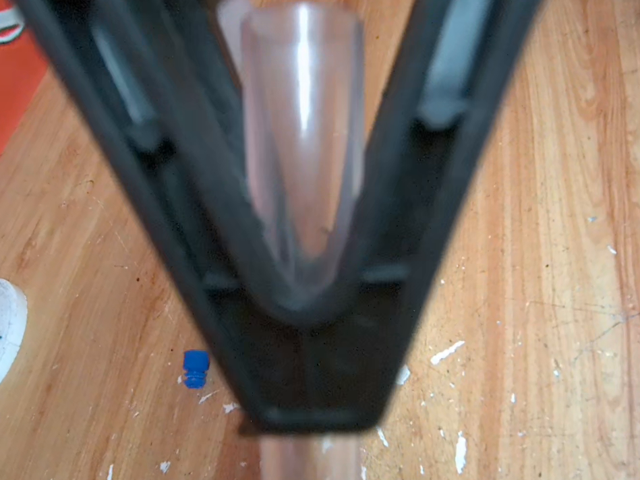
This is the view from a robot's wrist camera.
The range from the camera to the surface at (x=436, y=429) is 21.4 cm.
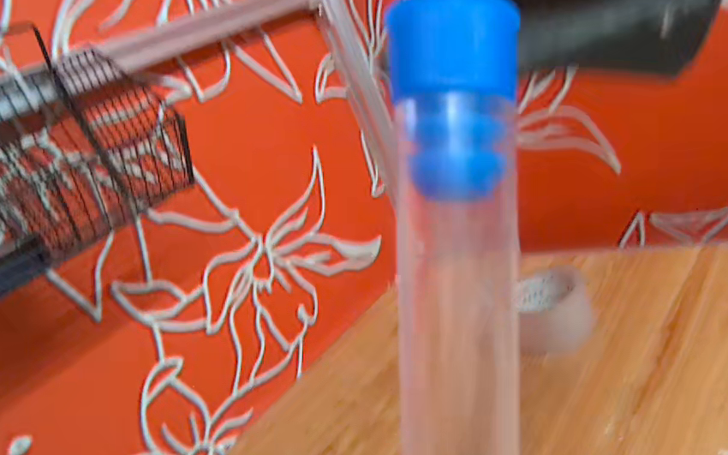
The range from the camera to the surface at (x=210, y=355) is 73.1 cm.
